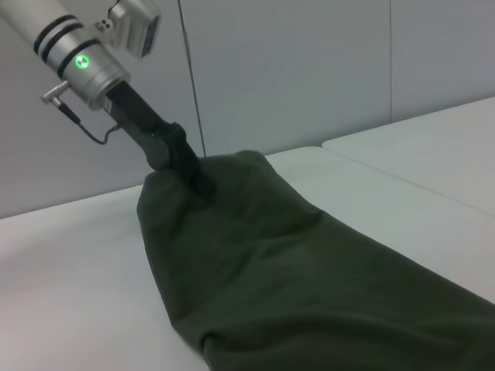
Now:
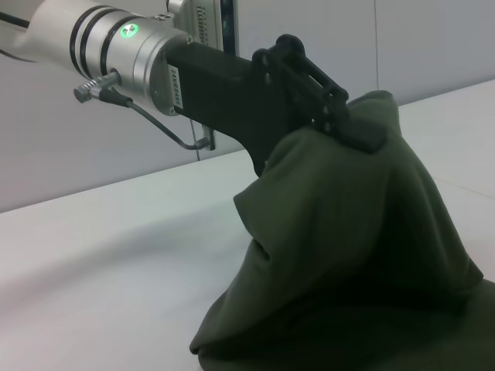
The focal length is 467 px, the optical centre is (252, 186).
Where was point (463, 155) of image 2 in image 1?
[477, 173]
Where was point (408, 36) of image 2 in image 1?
[424, 47]
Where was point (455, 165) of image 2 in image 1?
[469, 184]
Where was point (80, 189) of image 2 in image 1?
[88, 195]
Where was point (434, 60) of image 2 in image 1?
[449, 72]
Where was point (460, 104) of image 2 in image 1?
[475, 118]
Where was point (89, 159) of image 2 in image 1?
[97, 165]
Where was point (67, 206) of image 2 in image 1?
[74, 213]
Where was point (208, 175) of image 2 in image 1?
hidden
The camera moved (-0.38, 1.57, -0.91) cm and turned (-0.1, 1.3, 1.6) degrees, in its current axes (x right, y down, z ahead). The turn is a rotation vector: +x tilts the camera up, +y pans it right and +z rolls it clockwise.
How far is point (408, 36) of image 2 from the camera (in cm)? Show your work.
Match in image 1: (424, 47)
Lens distortion: small
Without the rotation = (424, 47) rotated by (0.1, -1.3, -1.6) degrees = (408, 43)
Shift in y = 43 - 36 = 7 px, too small to triangulate
Depth by eye ≈ 90.4 cm
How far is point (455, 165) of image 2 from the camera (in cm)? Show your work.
Match in image 1: (469, 184)
Lens distortion: small
Without the rotation = (469, 184) rotated by (0.1, -1.3, -1.6) degrees = (456, 177)
Shift in y = 177 - 165 = 12 px
Pixels from centre = 177 - 186 = -9 px
Depth = (focal length × move down - pixels from centre × move ahead) / shift = (467 × 1.57 - (-9) × (-0.91)) / 12 = (733.19 - 8.19) / 12 = 725 / 12 = 60.4 cm
